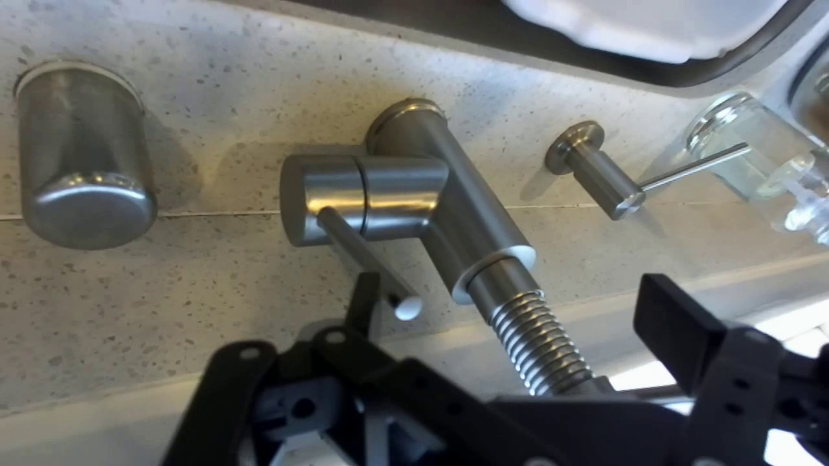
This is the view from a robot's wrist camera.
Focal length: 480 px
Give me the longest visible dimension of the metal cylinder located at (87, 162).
7.7 centimeters
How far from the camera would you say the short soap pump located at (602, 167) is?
36.1 centimeters
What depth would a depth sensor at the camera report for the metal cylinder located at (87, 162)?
17.0 centimeters
